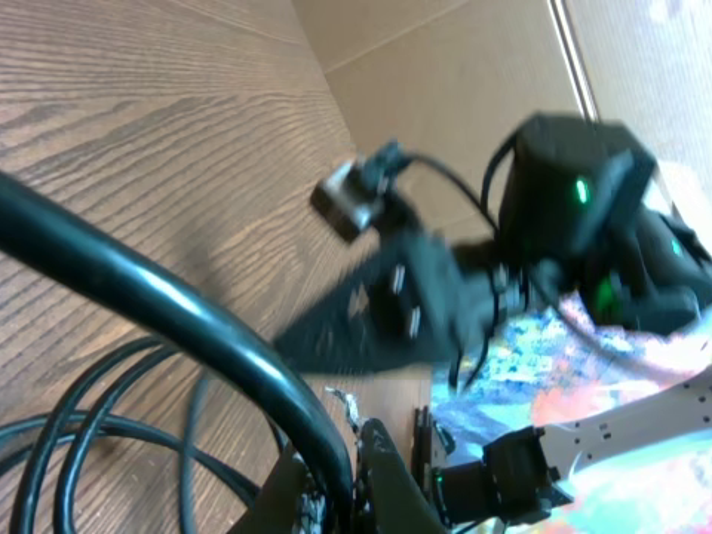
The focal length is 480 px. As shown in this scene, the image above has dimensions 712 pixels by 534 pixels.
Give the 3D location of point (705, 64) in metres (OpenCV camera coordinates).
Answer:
(0.656, -0.380, 0.903)

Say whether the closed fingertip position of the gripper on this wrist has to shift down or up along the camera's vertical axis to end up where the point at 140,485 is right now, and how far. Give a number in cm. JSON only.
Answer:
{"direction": "down", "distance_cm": 7.1}

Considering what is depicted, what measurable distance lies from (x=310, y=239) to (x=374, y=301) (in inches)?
13.59

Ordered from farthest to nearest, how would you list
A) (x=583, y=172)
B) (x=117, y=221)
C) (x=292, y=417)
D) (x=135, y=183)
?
(x=135, y=183) → (x=117, y=221) → (x=583, y=172) → (x=292, y=417)

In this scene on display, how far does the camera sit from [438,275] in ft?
0.750

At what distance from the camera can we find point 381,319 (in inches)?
8.80

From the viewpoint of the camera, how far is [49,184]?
0.791 feet

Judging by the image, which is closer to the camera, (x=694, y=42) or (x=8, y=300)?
(x=8, y=300)

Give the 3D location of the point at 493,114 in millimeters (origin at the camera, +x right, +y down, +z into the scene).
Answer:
(272, -302, 958)

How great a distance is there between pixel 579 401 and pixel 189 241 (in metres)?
1.103

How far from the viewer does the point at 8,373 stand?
0.623 feet

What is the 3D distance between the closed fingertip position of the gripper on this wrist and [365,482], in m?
0.029

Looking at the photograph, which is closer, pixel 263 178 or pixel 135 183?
pixel 135 183

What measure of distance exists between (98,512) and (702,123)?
3.758 feet

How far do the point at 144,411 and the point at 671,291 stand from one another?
0.987 feet

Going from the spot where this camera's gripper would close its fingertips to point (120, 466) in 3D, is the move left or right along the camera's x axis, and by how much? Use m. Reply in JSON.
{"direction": "left", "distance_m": 0.108}

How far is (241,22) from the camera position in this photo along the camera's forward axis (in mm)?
601

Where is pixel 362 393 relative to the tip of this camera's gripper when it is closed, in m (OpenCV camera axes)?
(0.009, 0.109, 0.447)

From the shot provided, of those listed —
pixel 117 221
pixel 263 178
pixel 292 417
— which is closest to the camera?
pixel 292 417

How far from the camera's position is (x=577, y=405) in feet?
3.815

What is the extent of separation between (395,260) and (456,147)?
2.692 feet

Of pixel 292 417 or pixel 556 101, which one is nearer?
pixel 292 417

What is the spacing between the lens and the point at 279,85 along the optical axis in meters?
0.661

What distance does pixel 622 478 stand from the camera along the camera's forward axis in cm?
46.6

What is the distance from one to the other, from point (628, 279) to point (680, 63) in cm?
86.0

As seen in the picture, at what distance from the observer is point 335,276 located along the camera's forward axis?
601 millimetres

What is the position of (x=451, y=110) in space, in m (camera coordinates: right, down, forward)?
(0.191, -0.313, 0.965)
